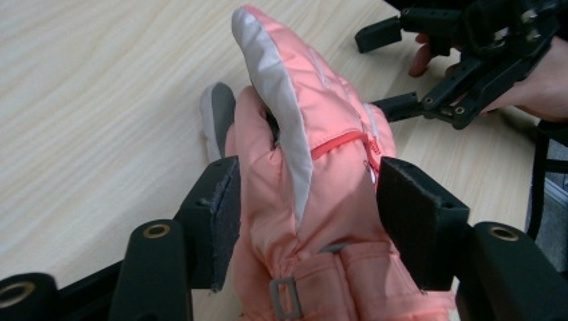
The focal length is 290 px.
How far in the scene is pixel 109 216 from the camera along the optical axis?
17.1 centimetres

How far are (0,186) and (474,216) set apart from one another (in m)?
0.328

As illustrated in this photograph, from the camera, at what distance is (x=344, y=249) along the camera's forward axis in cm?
9.2

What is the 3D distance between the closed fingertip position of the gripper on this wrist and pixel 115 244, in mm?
125

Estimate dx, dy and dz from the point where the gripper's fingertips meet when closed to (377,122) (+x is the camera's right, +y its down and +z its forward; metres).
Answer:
(0.041, -0.028, 0.044)

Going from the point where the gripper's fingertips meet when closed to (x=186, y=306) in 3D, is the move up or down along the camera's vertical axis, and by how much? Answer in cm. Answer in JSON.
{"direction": "down", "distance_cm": 1.6}

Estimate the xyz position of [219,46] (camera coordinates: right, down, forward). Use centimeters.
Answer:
(-5.5, -9.8, 24.6)

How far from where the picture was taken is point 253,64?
0.362 feet

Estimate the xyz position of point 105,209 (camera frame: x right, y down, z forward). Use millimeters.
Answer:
(-106, 29, 171)

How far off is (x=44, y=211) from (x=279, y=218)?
0.146 m

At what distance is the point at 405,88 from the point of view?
0.284m

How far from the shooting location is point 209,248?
0.230 ft

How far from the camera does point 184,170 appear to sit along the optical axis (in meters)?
0.194

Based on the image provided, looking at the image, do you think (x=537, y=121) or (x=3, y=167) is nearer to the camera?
(x=3, y=167)

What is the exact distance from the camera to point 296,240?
0.325 feet

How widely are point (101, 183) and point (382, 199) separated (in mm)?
167

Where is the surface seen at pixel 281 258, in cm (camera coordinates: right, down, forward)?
(-0.1, 3.4, 10.2)

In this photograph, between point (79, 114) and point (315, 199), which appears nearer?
point (315, 199)

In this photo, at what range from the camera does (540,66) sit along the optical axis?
217 millimetres

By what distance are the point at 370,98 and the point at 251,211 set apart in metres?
0.203

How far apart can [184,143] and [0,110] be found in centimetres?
11.1

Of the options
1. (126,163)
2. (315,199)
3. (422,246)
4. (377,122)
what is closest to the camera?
(422,246)

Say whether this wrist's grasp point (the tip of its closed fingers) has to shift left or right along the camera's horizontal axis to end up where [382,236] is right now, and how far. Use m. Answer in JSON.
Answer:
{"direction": "right", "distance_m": 0.020}

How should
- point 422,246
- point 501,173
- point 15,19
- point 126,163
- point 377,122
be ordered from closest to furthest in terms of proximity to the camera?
1. point 422,246
2. point 377,122
3. point 126,163
4. point 15,19
5. point 501,173

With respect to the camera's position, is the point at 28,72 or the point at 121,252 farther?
the point at 28,72

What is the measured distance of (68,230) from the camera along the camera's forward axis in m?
0.162

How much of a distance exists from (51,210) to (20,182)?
0.025m
